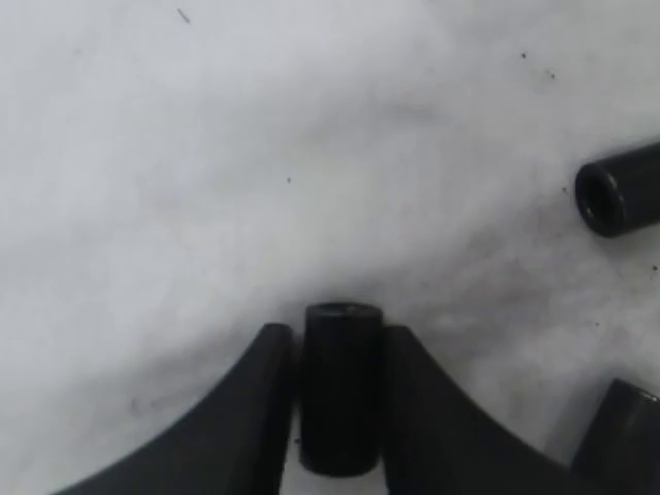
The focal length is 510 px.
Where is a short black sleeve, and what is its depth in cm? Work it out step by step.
Location: (340, 403)
Edge pixels: (300, 387), (381, 391)
Size in the image = √((381 − 300)² + (391 − 387)²) = 81 px
Real size ≈ 1.7 cm
Depth = focal length × real size ÷ size in the image = 510 × 1.7 ÷ 81 = 10.7 cm
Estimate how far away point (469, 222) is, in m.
0.119
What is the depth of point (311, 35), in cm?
12.0
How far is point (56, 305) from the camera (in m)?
0.118
